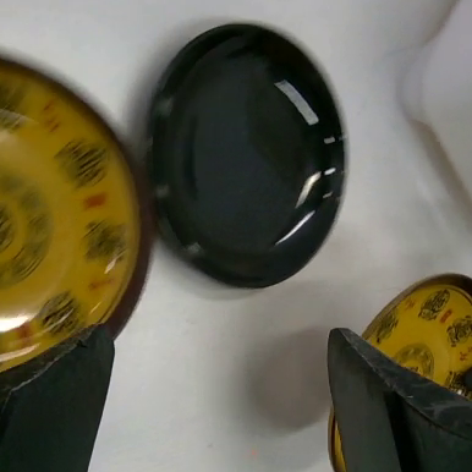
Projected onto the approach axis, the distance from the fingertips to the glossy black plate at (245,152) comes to 6.4 in.
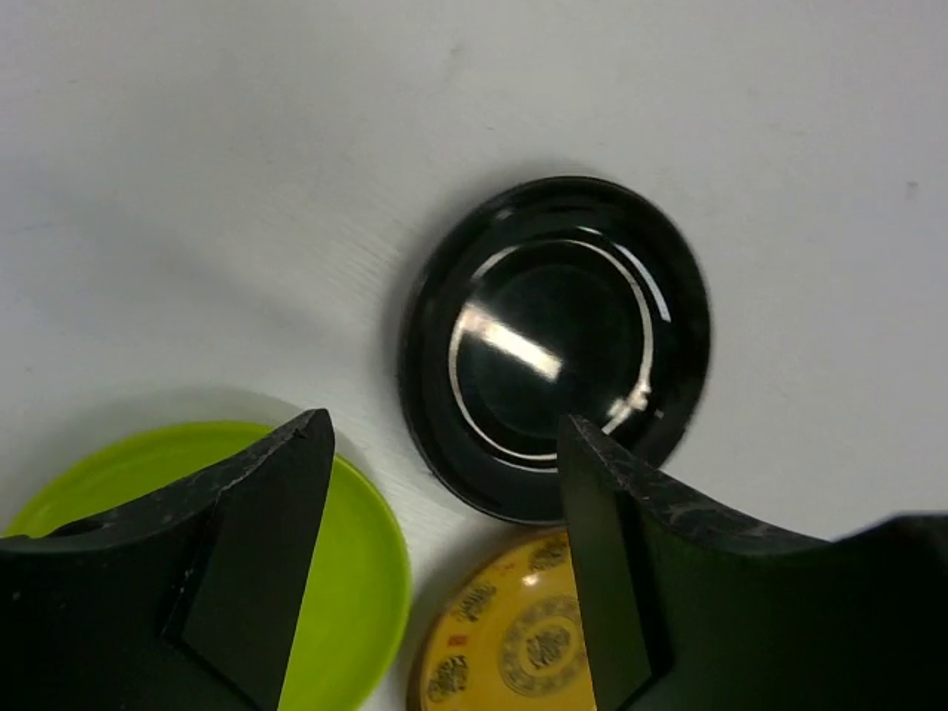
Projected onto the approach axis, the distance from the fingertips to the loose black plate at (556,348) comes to 3.5 in.
